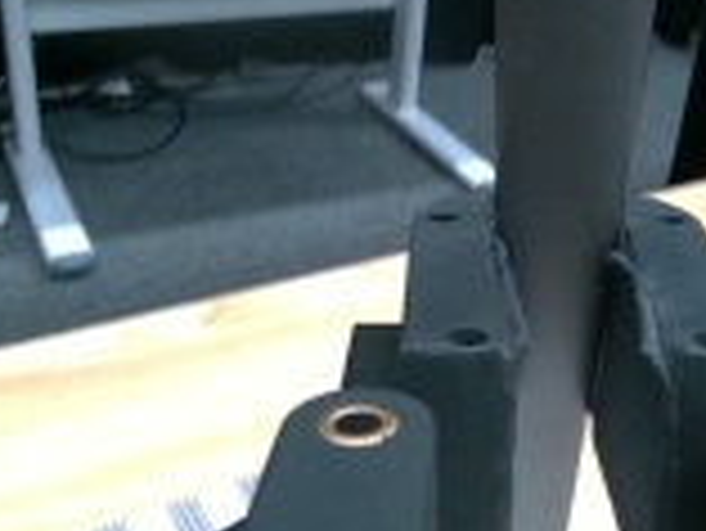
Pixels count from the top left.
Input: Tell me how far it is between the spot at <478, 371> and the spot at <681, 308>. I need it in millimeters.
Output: 19mm
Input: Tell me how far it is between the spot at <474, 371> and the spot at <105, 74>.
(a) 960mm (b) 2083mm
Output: (b) 2083mm
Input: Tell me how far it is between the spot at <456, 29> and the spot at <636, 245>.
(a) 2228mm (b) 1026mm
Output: (a) 2228mm
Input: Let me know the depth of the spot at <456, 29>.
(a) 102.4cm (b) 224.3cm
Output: (b) 224.3cm
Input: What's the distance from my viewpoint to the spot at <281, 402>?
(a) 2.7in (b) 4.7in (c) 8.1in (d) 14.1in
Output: (d) 14.1in
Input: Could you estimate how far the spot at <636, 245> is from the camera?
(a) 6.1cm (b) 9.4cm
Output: (b) 9.4cm
